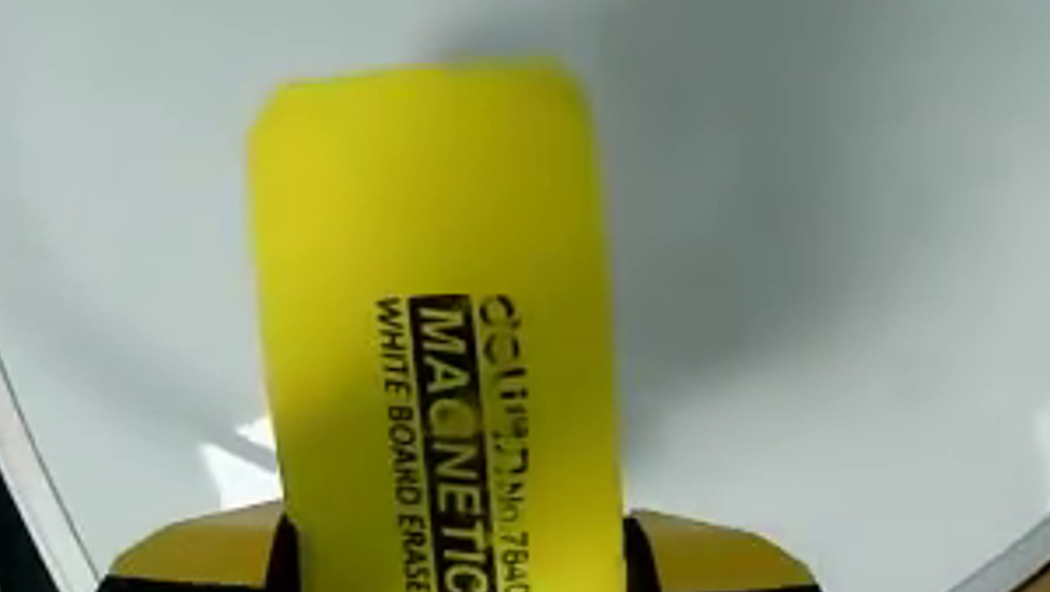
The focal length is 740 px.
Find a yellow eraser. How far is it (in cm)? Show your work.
Location: (425, 201)
Edge pixels: (273, 433), (614, 406)
Span in the image = sqrt((614 - 273)^2 + (433 - 406)^2) = 342 px
True span: about 4.7 cm
Depth = focal length * true span / span in the image = 740 * 4.7 / 342 = 10.2 cm
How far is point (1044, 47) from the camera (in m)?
0.172
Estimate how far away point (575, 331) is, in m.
0.097
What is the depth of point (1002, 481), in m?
0.166
